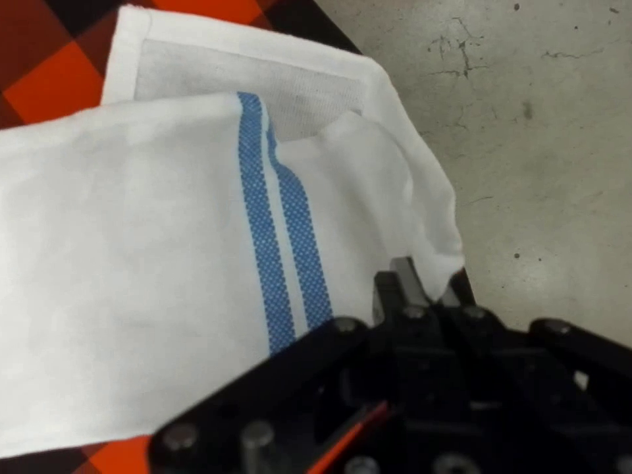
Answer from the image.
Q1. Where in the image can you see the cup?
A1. not in frame

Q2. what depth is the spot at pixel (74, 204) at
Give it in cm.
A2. 21.1

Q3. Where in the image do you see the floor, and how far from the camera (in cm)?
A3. (559, 231), 105.7 centimetres

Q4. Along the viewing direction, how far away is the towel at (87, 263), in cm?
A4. 21.1

